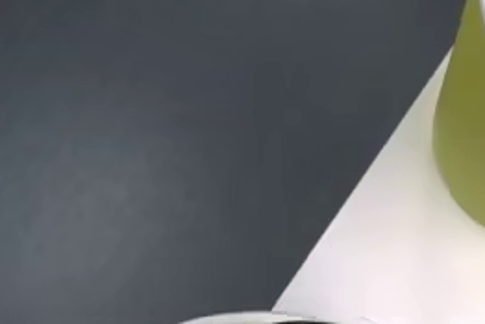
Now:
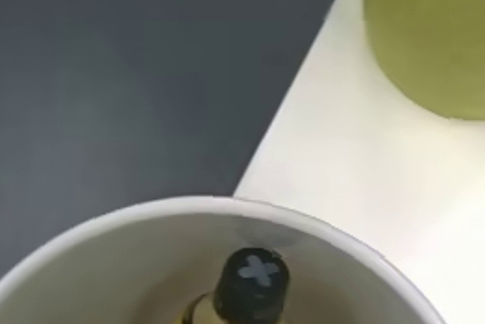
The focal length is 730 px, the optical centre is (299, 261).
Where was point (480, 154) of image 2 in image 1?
out of view
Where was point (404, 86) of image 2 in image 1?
[464, 201]
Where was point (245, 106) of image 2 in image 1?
[290, 178]
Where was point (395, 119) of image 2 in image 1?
[450, 230]
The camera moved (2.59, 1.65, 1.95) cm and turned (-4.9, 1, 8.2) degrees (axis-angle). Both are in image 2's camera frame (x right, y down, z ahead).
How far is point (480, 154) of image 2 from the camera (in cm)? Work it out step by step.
Match in image 1: out of view, so can't triangulate
Depth ≈ 49.8 cm
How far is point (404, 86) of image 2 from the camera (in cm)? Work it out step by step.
Match in image 1: (464, 201)
Lens distortion: small
Without the rotation = (464, 201) rotated by (4.9, -1, -8.2) degrees = (438, 116)
Parallax in x = 438 − 404 = 34 px
Pixels from centre = 438 − 299 = 139 px
Depth = (focal length × move right − pixels from centre × move ahead) / parallax = (730 × 2.59 − 139 × 1.95) / 34 = (1890.7 − 271.05) / 34 = 1619.65 / 34 = 47.6 cm
